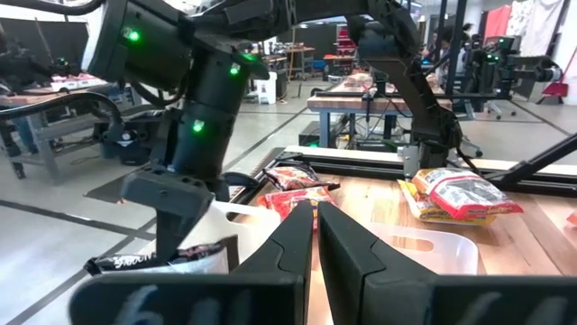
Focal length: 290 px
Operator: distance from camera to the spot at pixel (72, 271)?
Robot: 5.5 ft.
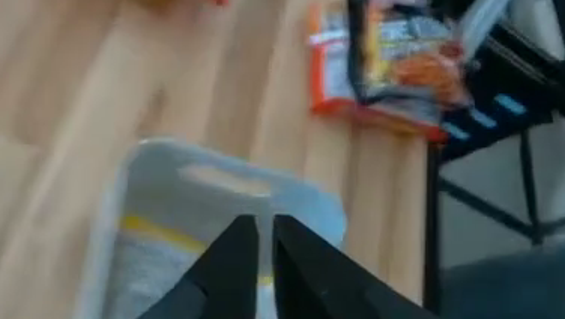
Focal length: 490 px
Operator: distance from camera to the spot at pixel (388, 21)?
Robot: 1.4 ft.
